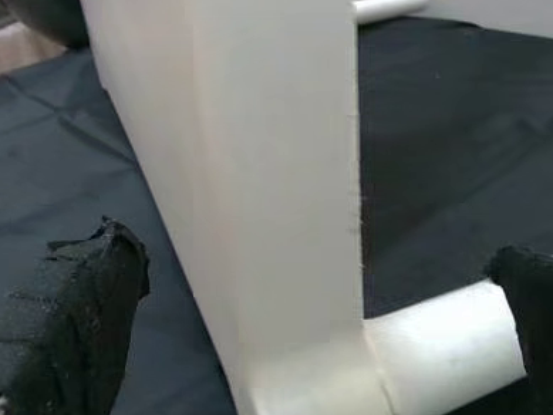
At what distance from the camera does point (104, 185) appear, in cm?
37.3cm.
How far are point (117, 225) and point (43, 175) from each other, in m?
0.323m.
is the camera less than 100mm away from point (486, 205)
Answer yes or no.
No.
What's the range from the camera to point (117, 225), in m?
0.103m.
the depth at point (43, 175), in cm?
39.8cm.
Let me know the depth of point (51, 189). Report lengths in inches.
14.8in.
